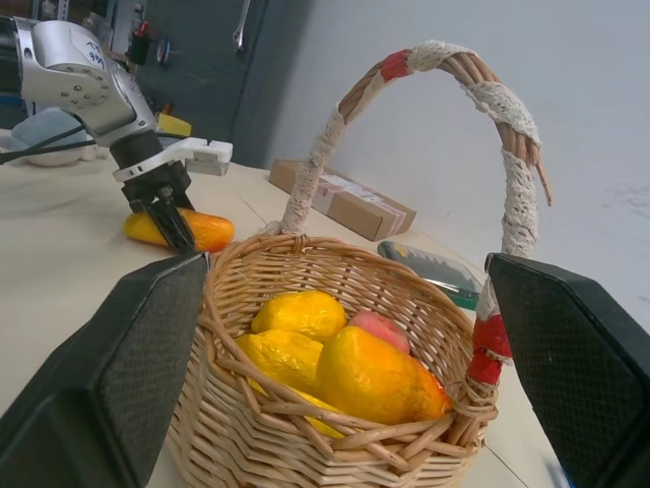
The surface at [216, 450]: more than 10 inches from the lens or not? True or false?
false

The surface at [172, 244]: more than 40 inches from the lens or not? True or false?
false

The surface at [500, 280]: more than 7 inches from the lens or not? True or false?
false

